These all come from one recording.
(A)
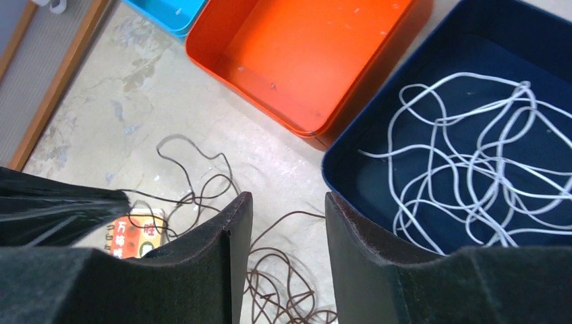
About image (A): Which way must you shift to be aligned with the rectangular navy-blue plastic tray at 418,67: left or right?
Right

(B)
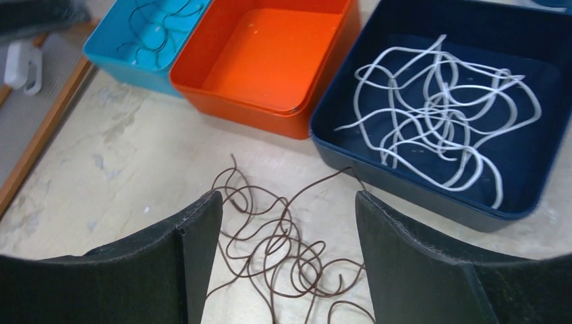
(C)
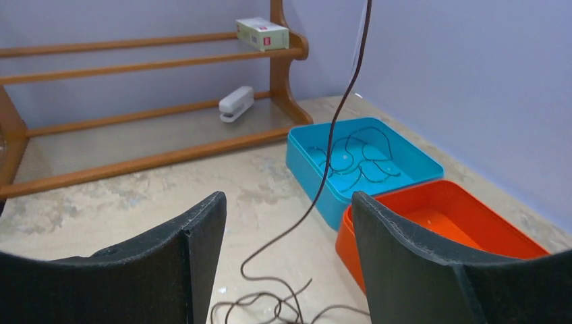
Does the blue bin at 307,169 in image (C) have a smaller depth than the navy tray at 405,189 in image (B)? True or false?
False

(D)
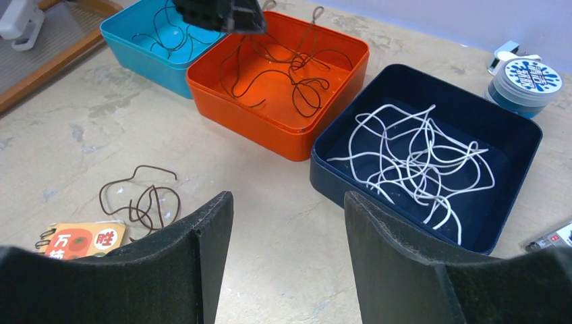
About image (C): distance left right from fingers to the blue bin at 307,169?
Right: 0.025 metres

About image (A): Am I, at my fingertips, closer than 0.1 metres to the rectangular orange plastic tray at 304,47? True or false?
False

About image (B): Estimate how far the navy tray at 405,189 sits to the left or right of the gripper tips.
Right: 0.098 metres

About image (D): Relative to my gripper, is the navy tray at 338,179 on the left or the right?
Right

